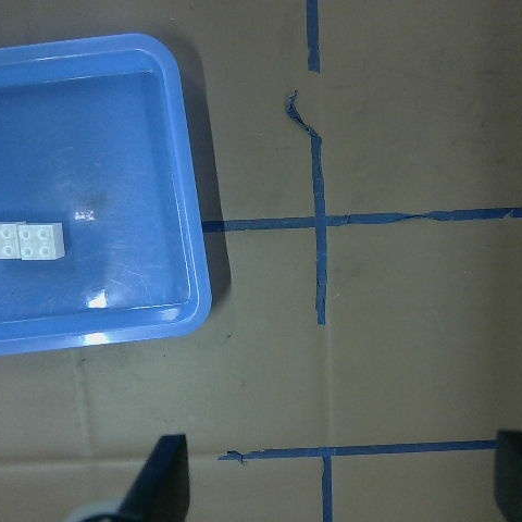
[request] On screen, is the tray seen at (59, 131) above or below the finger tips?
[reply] In the image, the tray seen at (59, 131) is above the finger tips.
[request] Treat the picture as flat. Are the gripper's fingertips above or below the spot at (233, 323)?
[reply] In the picture, the gripper's fingertips are below the spot at (233, 323).
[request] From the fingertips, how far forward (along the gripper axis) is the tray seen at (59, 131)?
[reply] 0.32 metres in the pointing direction.
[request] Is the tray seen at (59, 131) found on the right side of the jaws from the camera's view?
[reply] no
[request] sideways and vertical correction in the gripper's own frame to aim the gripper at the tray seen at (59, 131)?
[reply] Go 0.23 metres left and 0.14 metres up.
